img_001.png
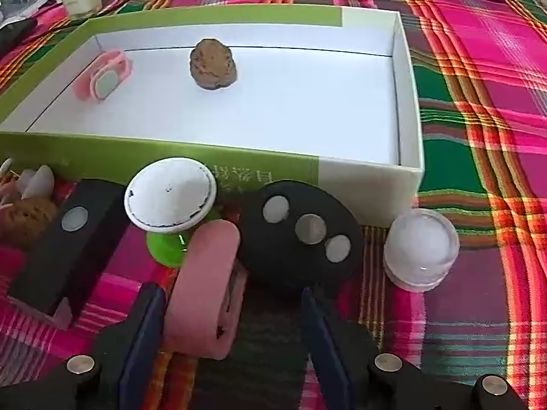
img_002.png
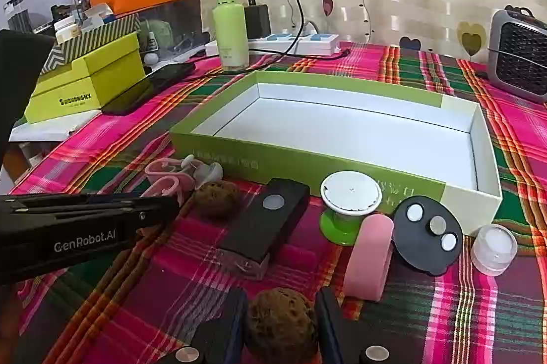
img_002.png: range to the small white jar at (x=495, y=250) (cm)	13.9
